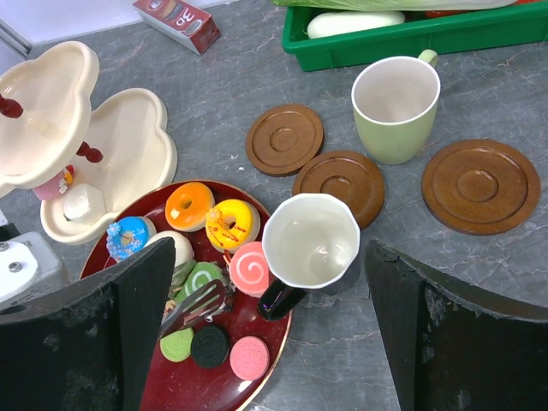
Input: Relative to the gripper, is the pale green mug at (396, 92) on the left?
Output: no
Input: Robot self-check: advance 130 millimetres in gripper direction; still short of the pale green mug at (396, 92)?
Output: yes
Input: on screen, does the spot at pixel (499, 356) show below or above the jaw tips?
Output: The spot at pixel (499, 356) appears below the jaw tips in the 2D image.
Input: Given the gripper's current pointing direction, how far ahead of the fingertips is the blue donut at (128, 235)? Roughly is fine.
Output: Close to 17 centimetres.
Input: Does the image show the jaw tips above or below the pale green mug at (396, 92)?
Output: In the image, the jaw tips are below the pale green mug at (396, 92).
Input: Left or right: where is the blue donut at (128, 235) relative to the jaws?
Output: Left, as far as I can tell.
